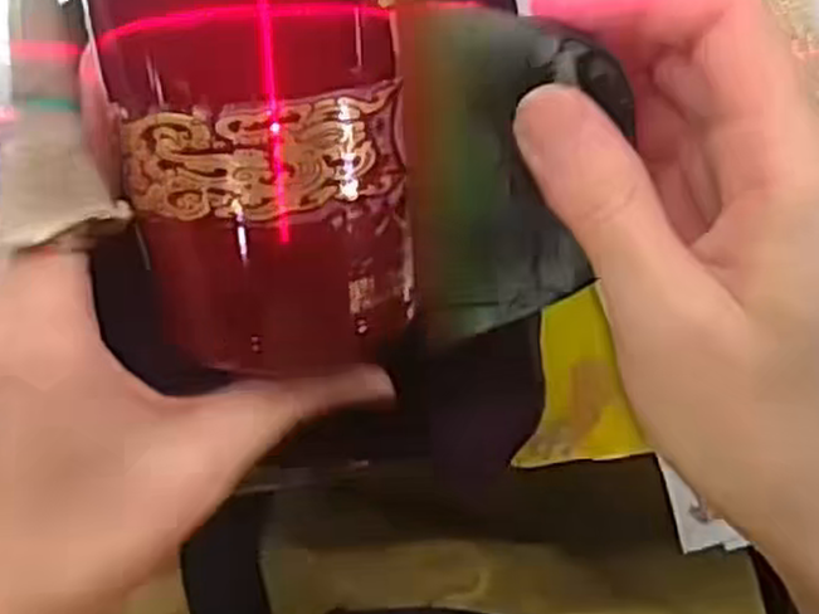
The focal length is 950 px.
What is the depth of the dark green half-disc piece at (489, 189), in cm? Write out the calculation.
Edge pixels: (463, 2), (463, 341)
Actual span ≈ 8.3 cm
Span in the image = 341 - 2 = 339 px
Distance from the camera = focal length · actual span / span in the image = 950 · 8.3 / 339 = 23.3 cm
